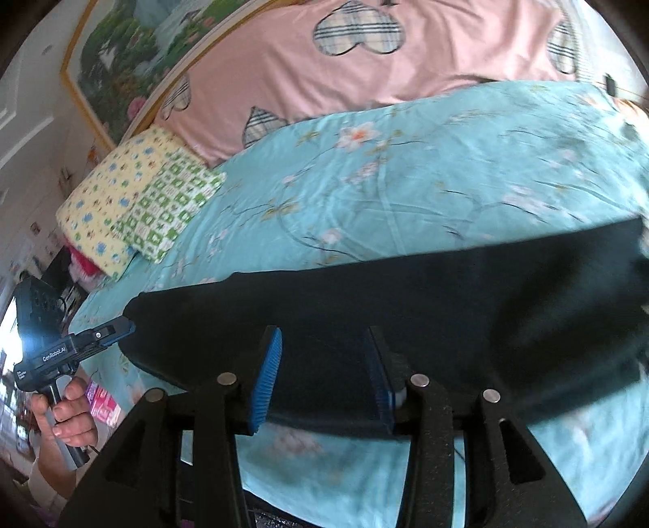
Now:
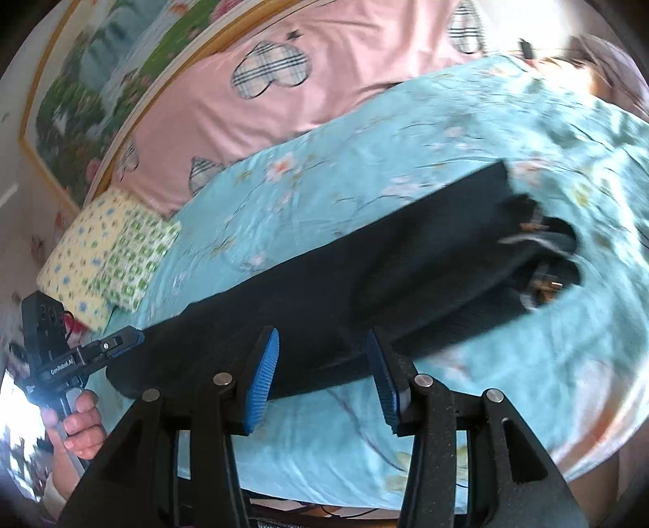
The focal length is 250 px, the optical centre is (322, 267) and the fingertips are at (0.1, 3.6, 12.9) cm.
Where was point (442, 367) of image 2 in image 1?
[571, 428]
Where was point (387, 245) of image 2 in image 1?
[538, 276]
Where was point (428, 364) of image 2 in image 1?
[561, 423]
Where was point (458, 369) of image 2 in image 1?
[583, 431]
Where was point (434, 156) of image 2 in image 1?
[552, 175]
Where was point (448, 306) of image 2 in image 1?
[604, 367]
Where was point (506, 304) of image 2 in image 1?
[627, 370]
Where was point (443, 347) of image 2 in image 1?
[580, 406]
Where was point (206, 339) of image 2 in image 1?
[253, 322]
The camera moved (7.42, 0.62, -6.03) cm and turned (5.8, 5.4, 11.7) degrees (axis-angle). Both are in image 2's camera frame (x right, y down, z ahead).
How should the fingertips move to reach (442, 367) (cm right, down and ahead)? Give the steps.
Match in image 1: (571, 428)
Lens distortion: too large to triangulate
Depth ≈ 12.3 cm
Right of the camera ≈ 6.9 cm
Down from the camera ≈ 5.7 cm
Offset = (right, down, depth) − fingertips = (6.9, 5.7, 12.3) − (0.1, 3.6, 12.9) = (6.8, 2.1, -0.6) cm
Would the fingertips close on that exact spot? no
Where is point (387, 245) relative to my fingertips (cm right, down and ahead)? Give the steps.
Match in image 1: (538, 276)
Lens distortion: too large to triangulate
Depth ≈ 18.4 cm
Right of the camera = (x − centre x) × depth / focal length = (387 − 322) × 18.4 / 250 = 4.8 cm
Down from the camera = (y − centre y) × depth / focal length = (245 − 267) × 18.4 / 250 = -1.6 cm
Offset = (right, down, depth) − fingertips = (4.8, -1.6, 18.4) − (0.1, 3.6, 12.9) = (4.7, -5.2, 5.5) cm
Would the fingertips close on that exact spot? no
